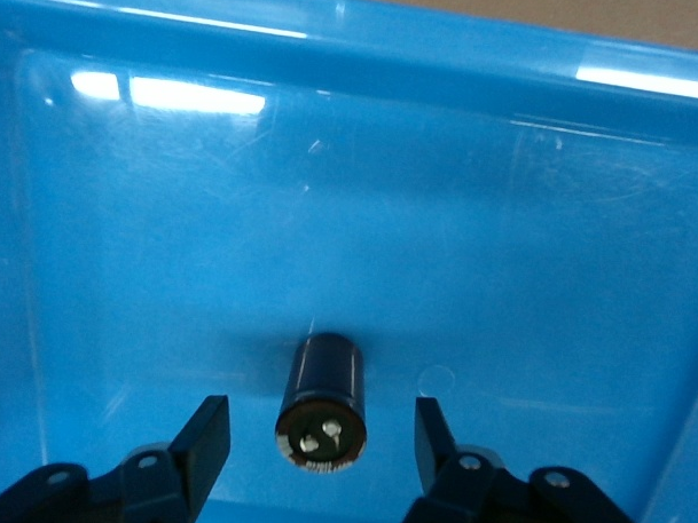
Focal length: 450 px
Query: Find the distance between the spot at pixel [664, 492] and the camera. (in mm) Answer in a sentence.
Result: Measured from the camera, the spot at pixel [664, 492] is 203 mm away.
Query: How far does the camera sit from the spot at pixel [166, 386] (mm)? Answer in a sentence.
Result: The spot at pixel [166, 386] appears at a camera distance of 192 mm.
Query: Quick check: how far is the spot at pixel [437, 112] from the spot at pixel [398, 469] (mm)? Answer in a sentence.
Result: The actual distance between the spot at pixel [437, 112] and the spot at pixel [398, 469] is close to 158 mm.
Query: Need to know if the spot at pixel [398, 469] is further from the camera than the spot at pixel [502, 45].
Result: yes
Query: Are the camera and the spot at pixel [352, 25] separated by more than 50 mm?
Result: yes
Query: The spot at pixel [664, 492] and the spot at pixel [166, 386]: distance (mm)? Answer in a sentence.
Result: From the spot at pixel [664, 492] to the spot at pixel [166, 386] it is 231 mm.
